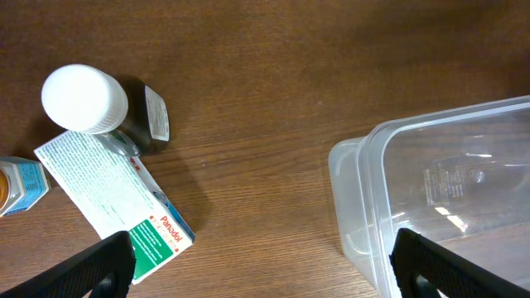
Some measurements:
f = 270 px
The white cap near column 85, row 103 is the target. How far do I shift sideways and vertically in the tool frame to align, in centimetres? 7.9 cm left and 3.9 cm up
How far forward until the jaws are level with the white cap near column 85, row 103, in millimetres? 44 mm
